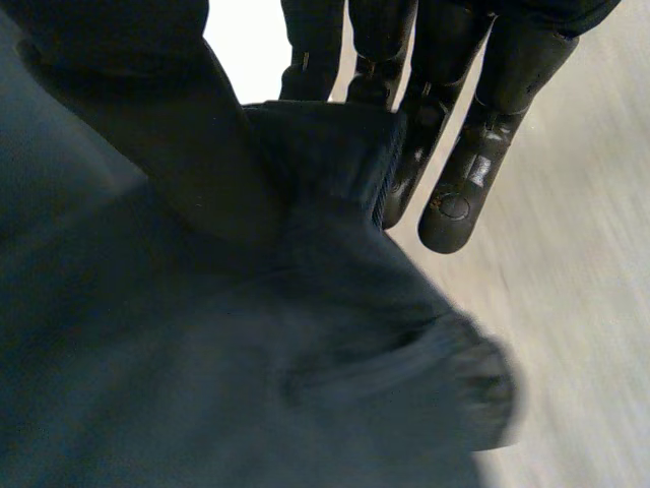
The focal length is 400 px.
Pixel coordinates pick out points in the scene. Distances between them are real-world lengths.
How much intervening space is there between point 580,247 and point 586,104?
0.686 ft

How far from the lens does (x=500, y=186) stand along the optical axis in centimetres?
61.5

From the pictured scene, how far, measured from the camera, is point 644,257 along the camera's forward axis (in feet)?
1.67

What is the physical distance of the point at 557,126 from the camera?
1.924 ft

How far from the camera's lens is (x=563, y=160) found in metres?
0.57

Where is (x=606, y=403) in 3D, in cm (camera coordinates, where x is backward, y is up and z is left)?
(-50.3, -20.6, -36.2)

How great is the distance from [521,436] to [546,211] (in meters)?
0.32

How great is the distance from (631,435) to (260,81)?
2.117ft

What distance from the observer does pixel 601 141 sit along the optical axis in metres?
0.55

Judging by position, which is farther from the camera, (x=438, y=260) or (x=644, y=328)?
(x=438, y=260)

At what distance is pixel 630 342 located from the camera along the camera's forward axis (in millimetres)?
501

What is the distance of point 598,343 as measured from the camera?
1.698 feet

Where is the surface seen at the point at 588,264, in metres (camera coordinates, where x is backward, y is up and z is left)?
(-0.538, -0.033, -0.362)

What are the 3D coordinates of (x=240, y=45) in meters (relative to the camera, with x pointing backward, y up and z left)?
(-0.518, 0.254, 0.106)

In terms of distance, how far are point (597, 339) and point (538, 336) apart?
0.225 ft

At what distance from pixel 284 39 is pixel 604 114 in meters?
0.50

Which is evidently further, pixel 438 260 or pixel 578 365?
pixel 438 260

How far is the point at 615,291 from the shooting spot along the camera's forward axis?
1.697 feet

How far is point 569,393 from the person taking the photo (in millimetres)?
524

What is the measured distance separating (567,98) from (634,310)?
0.31 meters
